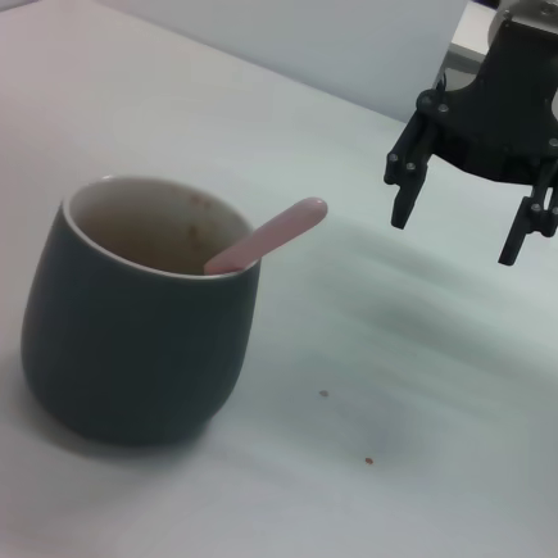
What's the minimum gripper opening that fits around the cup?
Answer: 8.5 centimetres
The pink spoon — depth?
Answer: 27.0 centimetres
